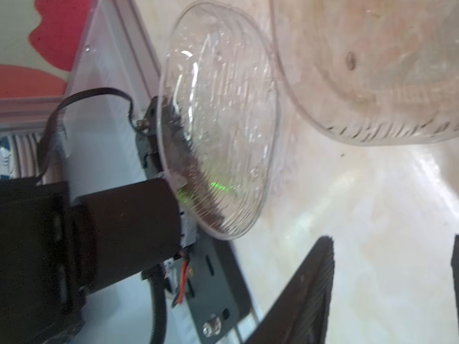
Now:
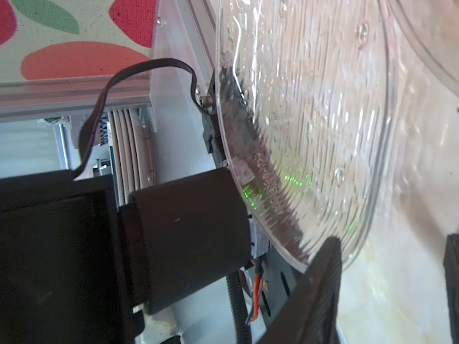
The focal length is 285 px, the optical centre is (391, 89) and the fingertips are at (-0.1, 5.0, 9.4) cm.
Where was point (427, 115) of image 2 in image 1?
[304, 131]
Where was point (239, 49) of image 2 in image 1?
[180, 85]
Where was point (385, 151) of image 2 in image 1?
[282, 154]
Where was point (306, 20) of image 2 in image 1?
[235, 69]
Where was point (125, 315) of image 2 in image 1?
[73, 294]
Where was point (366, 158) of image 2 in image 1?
[270, 159]
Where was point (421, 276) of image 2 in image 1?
[300, 229]
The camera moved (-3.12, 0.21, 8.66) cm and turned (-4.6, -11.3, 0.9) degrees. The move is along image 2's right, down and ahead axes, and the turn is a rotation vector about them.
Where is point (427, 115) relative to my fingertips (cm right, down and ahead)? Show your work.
Match in image 1: (304, 131)
Lens distortion: small
With the camera's turn undone = (304, 131) rotated by (4.6, 11.3, -0.9) degrees = (364, 107)
Disparity in x = 364 − 427 = -63 px
Pixels from centre = 364 − 391 = -27 px
Depth = (focal length × move right − pixels from centre × move ahead) ÷ disparity = (285 × (-3.12) − (-27) × 8.66) ÷ (-63) = (-889.2 − (-233.82)) ÷ (-63) = -655.38 ÷ (-63) = 10.4 cm
Right of the camera = (x − centre x) × depth ÷ focal length = (427 − 391) × 10.4 ÷ 285 = 1.3 cm
Down from the camera = (y − centre y) × depth ÷ focal length = (115 − 89) × 10.4 ÷ 285 = 0.9 cm
From the fingertips = (right, down, depth) − fingertips = (1.3, 0.9, 10.4) − (-0.1, 5.0, 9.4) = (1.4, -4.1, 1.0) cm
Between the fingers? no
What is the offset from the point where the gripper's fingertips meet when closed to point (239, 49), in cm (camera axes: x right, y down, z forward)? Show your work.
Match in image 1: (180, 85)
Lens distortion: small, but non-square pixels can throw off triangulation
Depth ≈ 20.0 cm
Right of the camera ≈ -10.7 cm
Down from the camera ≈ -2.6 cm
From the fingertips = (right, down, depth) − fingertips = (-10.7, -2.6, 20.0) − (-0.1, 5.0, 9.4) = (-10.6, -7.6, 10.6) cm
Between the fingers? no
